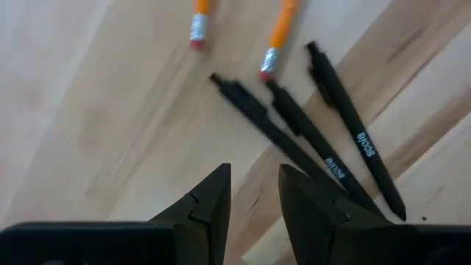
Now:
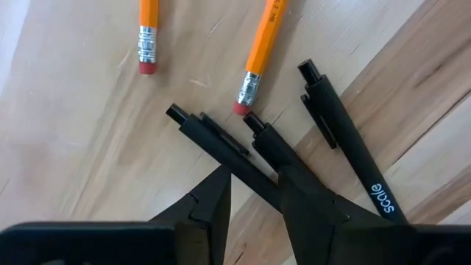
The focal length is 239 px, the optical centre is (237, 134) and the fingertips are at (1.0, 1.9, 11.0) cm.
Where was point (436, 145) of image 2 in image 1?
[403, 105]
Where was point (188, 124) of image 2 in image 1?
[223, 88]
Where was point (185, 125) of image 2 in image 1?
[221, 89]
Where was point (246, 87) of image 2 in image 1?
[269, 57]
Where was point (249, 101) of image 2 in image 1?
[270, 69]
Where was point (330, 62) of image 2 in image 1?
[329, 41]
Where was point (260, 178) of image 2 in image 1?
[276, 128]
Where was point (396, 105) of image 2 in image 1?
[374, 75]
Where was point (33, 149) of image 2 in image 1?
[95, 109]
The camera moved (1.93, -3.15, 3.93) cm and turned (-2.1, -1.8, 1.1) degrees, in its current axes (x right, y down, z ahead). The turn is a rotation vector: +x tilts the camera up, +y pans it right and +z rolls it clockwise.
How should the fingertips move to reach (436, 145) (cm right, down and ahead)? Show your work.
Match in image 1: (403, 105)
Lens distortion: small
With the camera's turn undone = (403, 105) rotated by (2.1, 1.8, -1.1) degrees = (415, 92)
Parallax in y = 92 - 145 = -53 px
Pixels from centre = 92 - 134 = -42 px
Depth = (focal length · move down - pixels from centre · move ahead) / parallax = (239 · (-3.15) - (-42) · 3.93) / (-53) = (-752.85 - (-165.06)) / (-53) = -587.79 / (-53) = 11.1 cm
Right of the camera ≈ 9.4 cm
Down from the camera ≈ 0.5 cm
From the fingertips = (right, down, depth) - fingertips = (9.4, 0.5, 11.1) - (1.0, 1.9, 11.0) = (8.4, -1.4, 0.1) cm
Between the fingers? no
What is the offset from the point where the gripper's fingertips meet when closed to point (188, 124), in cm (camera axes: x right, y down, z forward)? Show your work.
Match in image 1: (223, 88)
Lens distortion: small
With the camera's turn undone = (223, 88) rotated by (2.1, 1.8, -1.1) degrees = (229, 79)
Parallax in y = 79 - 124 = -45 px
Pixels from centre = 79 - 134 = -55 px
Depth = (focal length · move down - pixels from centre · move ahead) / parallax = (239 · (-3.15) - (-55) · 3.93) / (-45) = (-752.85 - (-216.15)) / (-45) = -536.7 / (-45) = 11.9 cm
Right of the camera = (x - centre x) · depth / focal length = (188 - 237) · 11.9 / 239 = -2.4 cm
Down from the camera = (y - centre y) · depth / focal length = (124 - 134) · 11.9 / 239 = -0.5 cm
From the fingertips = (right, down, depth) - fingertips = (-2.4, -0.5, 11.9) - (1.0, 1.9, 11.0) = (-3.4, -2.4, 0.9) cm
Between the fingers? no
